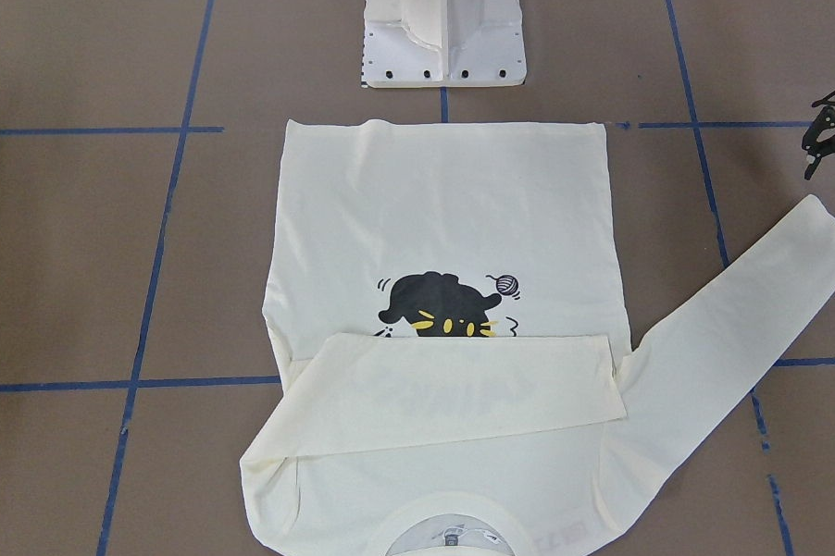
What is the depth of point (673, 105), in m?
1.038
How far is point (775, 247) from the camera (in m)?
0.927
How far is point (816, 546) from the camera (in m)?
0.758
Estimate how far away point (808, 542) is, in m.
0.762
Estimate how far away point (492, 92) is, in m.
1.028
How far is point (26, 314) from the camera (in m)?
0.843
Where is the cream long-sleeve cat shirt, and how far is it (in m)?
(475, 403), 0.806 m
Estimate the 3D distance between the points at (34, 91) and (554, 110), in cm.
81.1
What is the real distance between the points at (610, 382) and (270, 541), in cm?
44.8
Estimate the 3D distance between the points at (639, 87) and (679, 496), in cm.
64.8
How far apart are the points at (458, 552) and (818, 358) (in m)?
0.540
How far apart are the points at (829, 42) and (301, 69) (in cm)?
90.7
